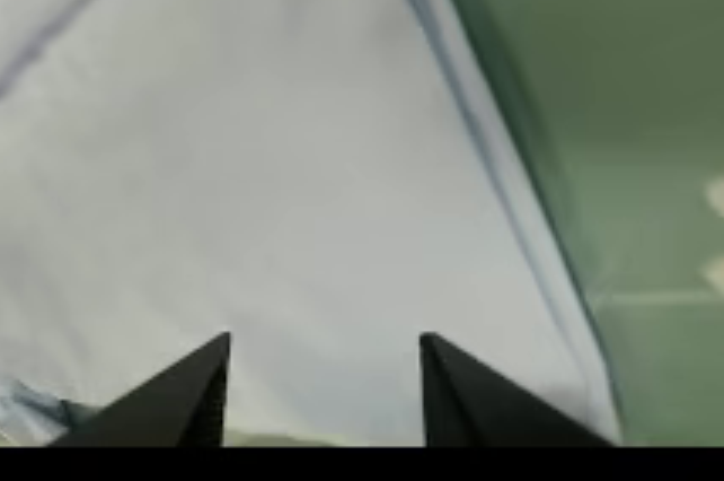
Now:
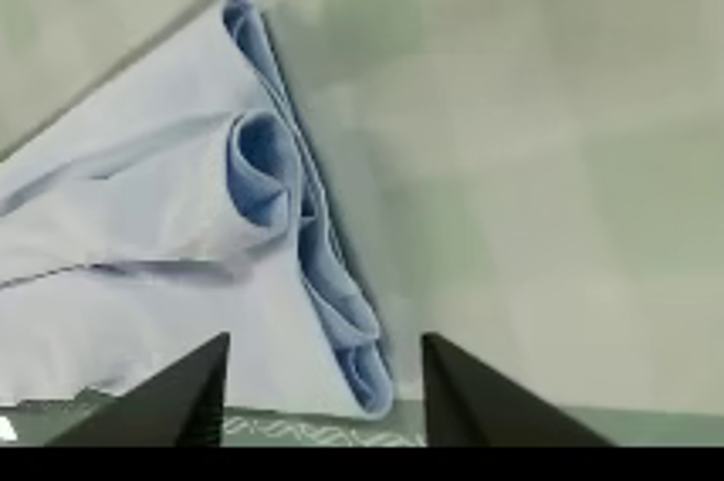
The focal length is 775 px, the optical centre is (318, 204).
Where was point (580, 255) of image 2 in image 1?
out of view
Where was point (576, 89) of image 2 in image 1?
out of view
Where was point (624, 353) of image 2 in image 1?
out of view
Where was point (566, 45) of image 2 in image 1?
out of view
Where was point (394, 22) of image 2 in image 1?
out of view
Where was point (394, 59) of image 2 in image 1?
out of view
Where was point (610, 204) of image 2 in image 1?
out of view
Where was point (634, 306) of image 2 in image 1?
out of view
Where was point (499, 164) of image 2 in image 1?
out of view
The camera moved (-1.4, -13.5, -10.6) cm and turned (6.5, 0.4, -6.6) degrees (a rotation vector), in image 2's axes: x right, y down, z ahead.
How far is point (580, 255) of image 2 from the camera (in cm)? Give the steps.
Match in image 1: out of view, so can't triangulate
Depth by eye ≈ 23.1 cm
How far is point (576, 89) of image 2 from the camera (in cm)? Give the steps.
Match in image 1: out of view, so can't triangulate
Depth by eye ≈ 21.8 cm
